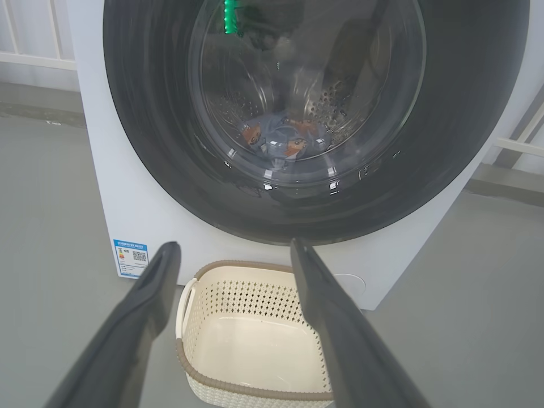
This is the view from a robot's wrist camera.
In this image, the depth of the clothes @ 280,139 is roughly 436 millimeters.
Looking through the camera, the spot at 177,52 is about 314 millimeters away.
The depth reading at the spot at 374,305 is 604 millimeters.
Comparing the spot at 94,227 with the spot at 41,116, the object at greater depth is the spot at 41,116.
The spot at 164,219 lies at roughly 452 millimeters from the camera.
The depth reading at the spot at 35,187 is 667 millimeters.
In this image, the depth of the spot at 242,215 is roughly 409 millimeters.
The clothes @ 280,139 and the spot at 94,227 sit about 517 millimeters from each other.
